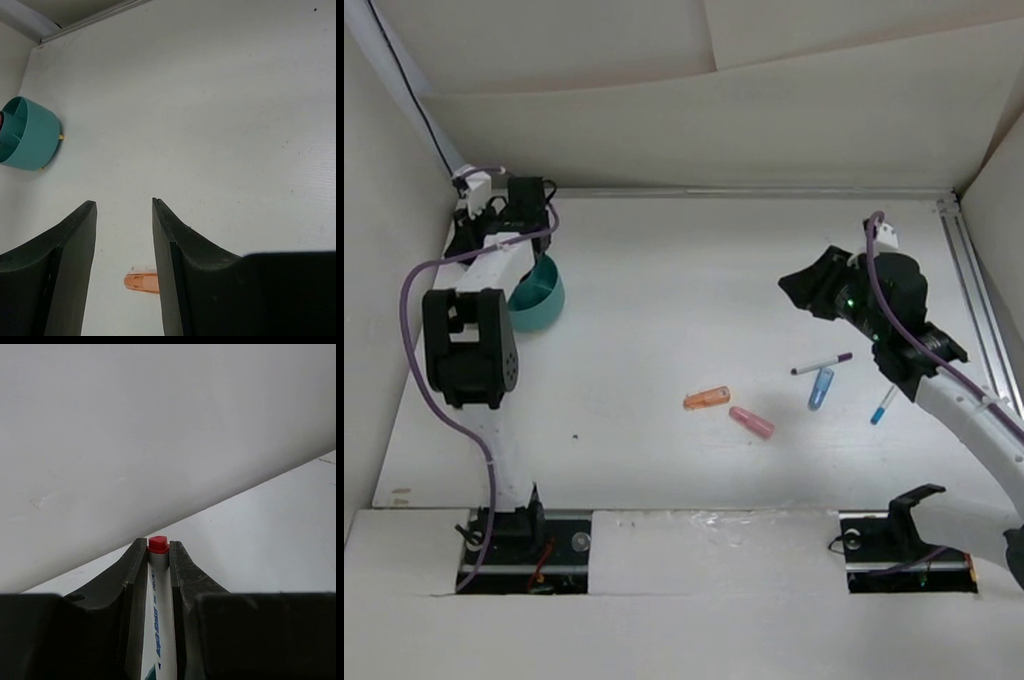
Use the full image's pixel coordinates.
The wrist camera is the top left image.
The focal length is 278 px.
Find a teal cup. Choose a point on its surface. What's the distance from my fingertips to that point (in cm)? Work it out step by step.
Where the fingertips would meet: at (124, 205), depth ≈ 14.9 cm
Teal cup: at (34, 143), depth ≈ 54.1 cm
Ahead = object depth − fingertip depth = 54.1 − 14.9 = 39.2 cm
Right of the fingertips ≈ -18.9 cm
Down from the fingertips ≈ -7.0 cm
Distance = √(ahead² + right² + down²) = √(39.2² + (-18.9)² + (-7.0)²) = 44.1 cm
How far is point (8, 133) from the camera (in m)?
0.542
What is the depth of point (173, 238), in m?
0.090
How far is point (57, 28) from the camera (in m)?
0.894
